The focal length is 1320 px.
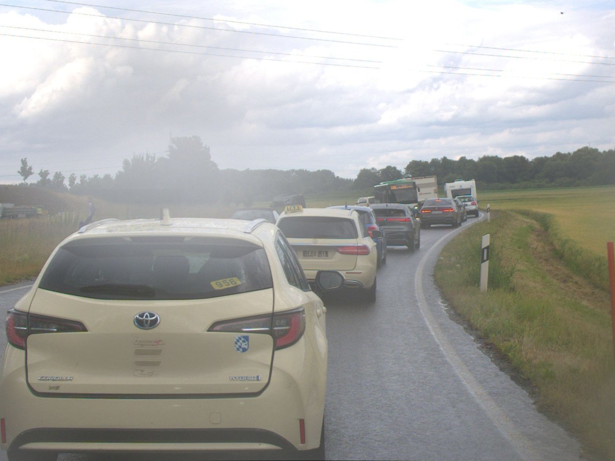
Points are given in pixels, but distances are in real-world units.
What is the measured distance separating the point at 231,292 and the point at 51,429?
1079 mm

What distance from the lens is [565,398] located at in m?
9.88

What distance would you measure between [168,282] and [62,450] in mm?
1091

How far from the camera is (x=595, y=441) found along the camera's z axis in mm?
8300

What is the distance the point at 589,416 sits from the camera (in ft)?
30.1

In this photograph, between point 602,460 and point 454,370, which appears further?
point 454,370

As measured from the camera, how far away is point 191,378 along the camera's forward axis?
6486mm

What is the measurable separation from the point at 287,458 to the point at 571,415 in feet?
12.0

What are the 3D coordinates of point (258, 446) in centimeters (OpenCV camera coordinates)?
(-24, 104, 637)

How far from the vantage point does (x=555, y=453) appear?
26.8 feet

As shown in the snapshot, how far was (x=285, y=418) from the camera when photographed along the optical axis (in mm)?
6342

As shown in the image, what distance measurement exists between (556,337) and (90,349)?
8743mm

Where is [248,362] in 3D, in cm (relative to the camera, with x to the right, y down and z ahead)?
(-28, 63, 633)

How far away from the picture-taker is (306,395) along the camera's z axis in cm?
640

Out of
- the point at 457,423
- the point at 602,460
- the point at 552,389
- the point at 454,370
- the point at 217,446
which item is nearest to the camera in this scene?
the point at 217,446

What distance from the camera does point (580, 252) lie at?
44.3 m

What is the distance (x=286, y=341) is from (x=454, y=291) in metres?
16.6

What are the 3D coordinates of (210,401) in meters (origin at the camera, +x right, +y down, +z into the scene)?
(-0.46, 0.81, 6.29)

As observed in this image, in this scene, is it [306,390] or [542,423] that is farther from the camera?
[542,423]

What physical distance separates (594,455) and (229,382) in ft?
9.17

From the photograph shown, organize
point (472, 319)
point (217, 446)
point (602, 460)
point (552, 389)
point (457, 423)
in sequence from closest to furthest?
point (217, 446), point (602, 460), point (457, 423), point (552, 389), point (472, 319)

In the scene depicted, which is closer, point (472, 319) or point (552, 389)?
point (552, 389)

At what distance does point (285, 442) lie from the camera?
20.8 feet
